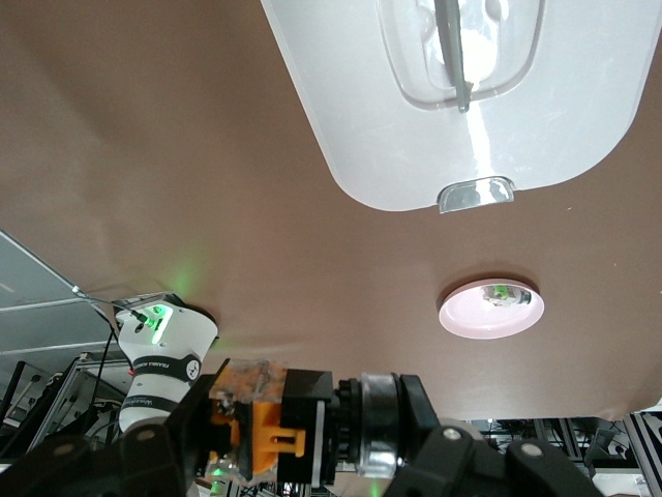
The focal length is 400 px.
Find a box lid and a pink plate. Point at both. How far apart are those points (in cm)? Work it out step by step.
Box lid: at (414, 124), depth ≈ 30.9 cm
Pink plate: at (491, 308), depth ≈ 72.4 cm
Difference in the image plane ≈ 29.9 cm
Depth difference = 72.4 - 30.9 = 41.5 cm
Straight-line distance = √(difference in the image plane² + depth difference²) = √(29.9² + 41.5²) = 51.1 cm
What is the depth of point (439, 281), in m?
0.701
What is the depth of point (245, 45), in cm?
41.7
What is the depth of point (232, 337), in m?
0.911
